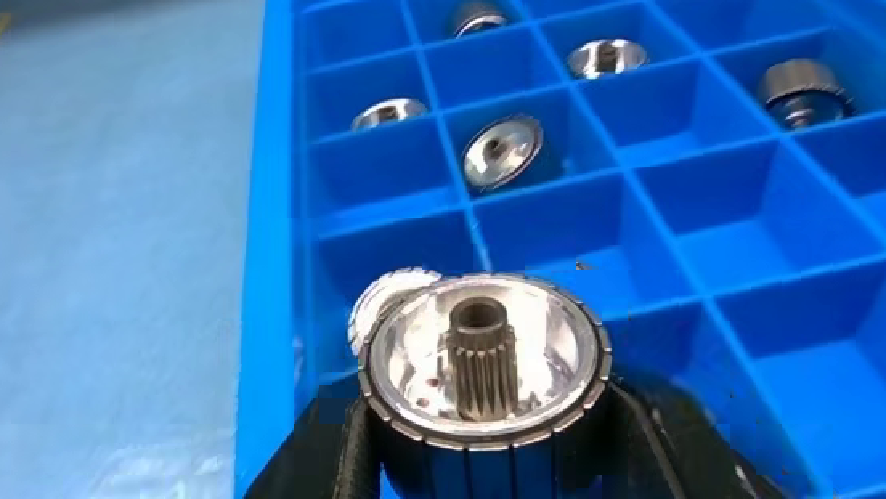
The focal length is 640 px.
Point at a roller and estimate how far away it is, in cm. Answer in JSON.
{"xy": [485, 393], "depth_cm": 8.8}
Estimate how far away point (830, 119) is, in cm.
21.6
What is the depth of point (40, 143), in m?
0.342
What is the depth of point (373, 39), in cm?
30.9
